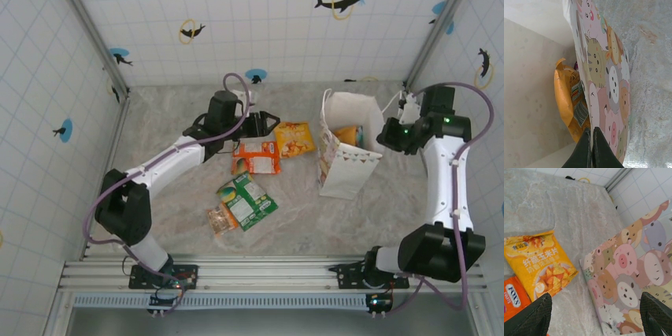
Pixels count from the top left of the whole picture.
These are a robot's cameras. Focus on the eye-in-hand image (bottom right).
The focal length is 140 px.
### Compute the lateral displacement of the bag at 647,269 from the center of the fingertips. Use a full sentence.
In the left-right direction, the bag at 647,269 is displaced from the claw by 81 millimeters to the right.

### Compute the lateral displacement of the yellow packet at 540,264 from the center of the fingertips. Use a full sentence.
In the left-right direction, the yellow packet at 540,264 is displaced from the claw by 117 millimeters to the left.

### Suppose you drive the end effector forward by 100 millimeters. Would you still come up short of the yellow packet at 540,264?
yes

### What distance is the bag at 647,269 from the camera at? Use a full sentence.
The bag at 647,269 lies at roughly 214 millimeters from the camera.

